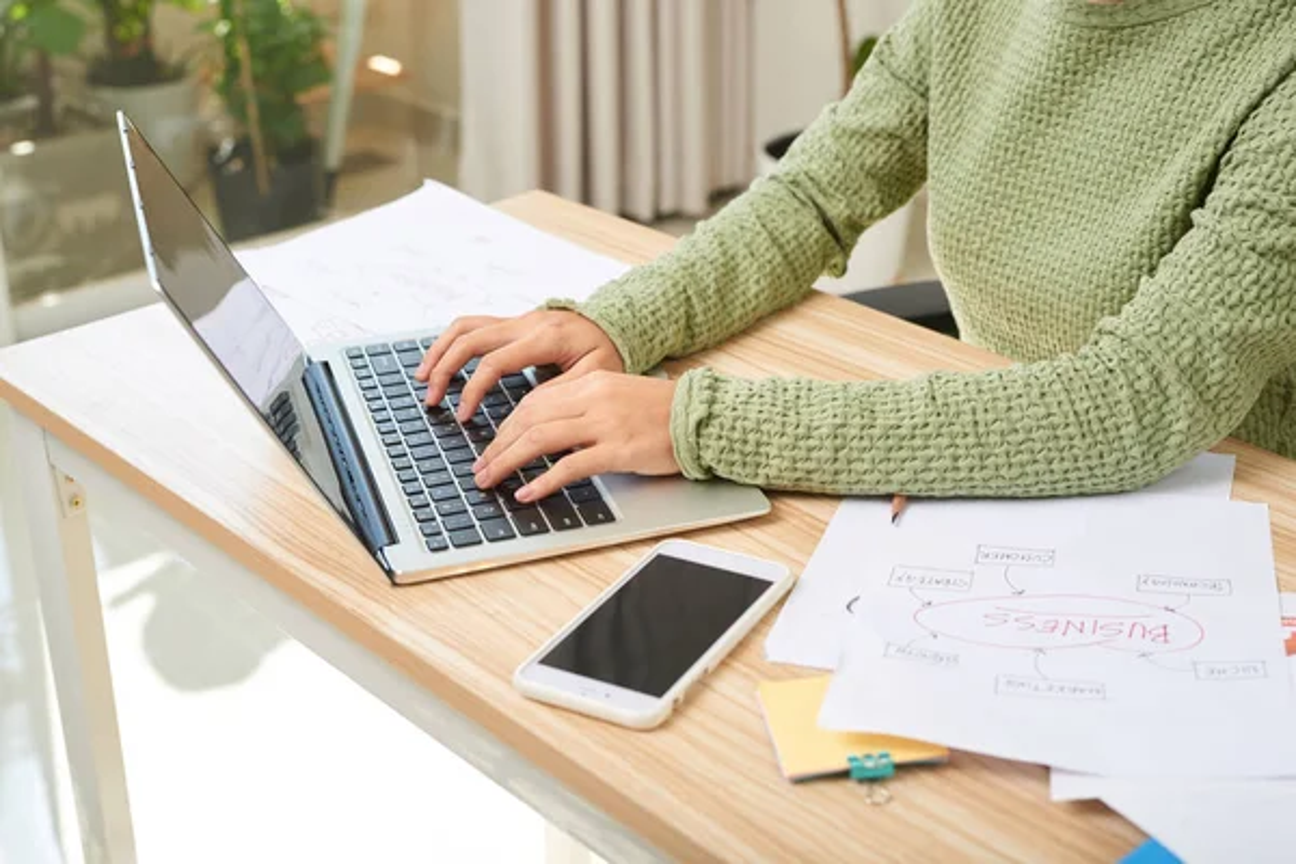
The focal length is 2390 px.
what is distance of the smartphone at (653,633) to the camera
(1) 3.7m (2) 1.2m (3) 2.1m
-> 2
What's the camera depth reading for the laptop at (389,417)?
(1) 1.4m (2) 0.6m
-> 1
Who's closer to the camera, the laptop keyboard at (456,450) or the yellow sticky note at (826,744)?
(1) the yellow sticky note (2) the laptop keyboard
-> 1
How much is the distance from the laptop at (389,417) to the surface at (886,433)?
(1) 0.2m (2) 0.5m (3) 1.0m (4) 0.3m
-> 4
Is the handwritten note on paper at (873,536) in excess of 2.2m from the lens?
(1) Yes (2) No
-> 2
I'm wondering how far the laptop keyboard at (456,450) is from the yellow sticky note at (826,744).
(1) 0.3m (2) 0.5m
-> 1
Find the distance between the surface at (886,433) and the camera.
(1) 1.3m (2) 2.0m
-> 1
